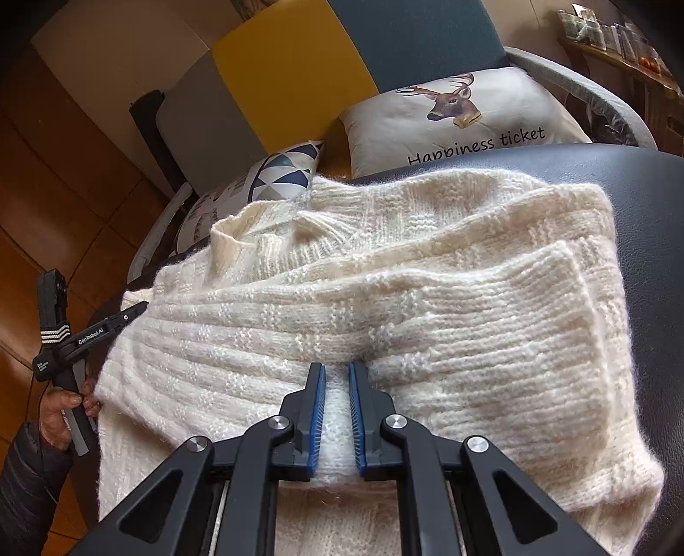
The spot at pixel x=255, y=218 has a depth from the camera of 243 mm.
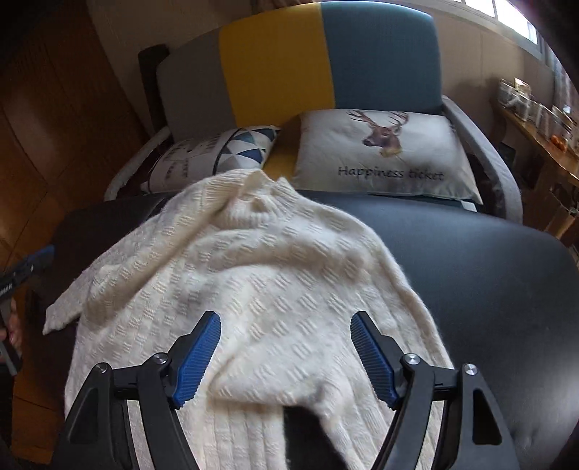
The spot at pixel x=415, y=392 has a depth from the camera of 51 mm.
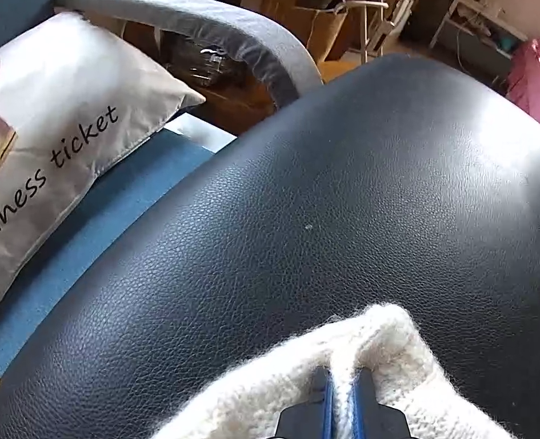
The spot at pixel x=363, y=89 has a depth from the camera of 270 mm.
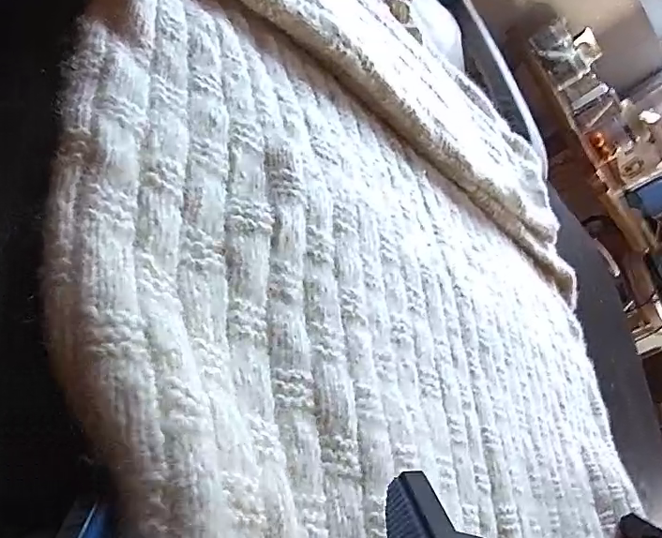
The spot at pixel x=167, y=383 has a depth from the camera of 123 mm.
